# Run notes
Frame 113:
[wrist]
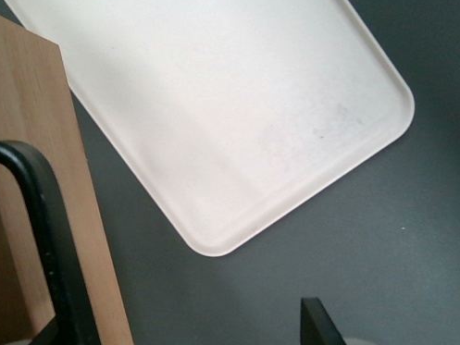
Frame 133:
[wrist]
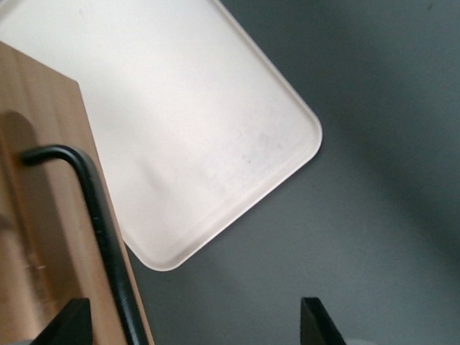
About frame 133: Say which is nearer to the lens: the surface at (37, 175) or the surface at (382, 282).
surface at (37, 175)
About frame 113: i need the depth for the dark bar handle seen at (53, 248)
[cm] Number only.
11.2
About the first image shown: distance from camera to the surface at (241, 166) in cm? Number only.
37.5
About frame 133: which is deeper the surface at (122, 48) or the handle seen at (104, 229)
surface at (122, 48)
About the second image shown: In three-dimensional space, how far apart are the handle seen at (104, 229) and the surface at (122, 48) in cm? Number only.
31.1
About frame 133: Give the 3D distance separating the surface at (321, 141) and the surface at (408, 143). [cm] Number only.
9.9
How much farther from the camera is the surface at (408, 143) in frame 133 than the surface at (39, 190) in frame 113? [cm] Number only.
30.5
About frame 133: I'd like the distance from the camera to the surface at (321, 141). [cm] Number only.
42.1
